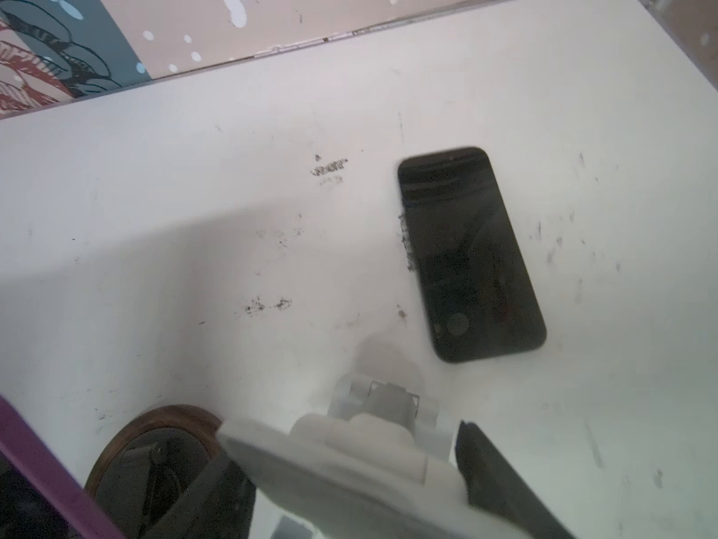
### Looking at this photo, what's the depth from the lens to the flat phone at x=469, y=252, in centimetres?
Roughly 21.2 centimetres.

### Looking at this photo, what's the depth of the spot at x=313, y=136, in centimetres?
Roughly 26.5 centimetres.

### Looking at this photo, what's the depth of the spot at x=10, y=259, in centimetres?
Roughly 24.5 centimetres.

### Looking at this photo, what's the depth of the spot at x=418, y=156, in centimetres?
Roughly 23.9 centimetres.

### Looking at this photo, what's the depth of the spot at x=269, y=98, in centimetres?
Roughly 28.5 centimetres.

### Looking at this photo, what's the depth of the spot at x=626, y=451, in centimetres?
Roughly 17.2 centimetres.

